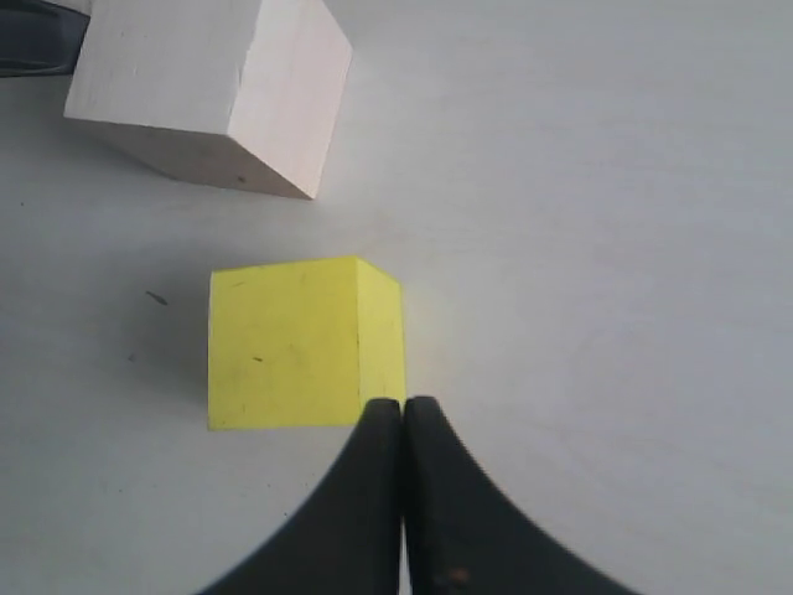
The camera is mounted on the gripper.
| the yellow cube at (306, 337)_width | 8 centimetres |
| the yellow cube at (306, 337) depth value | 22 centimetres |
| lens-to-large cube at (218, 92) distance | 22 centimetres |
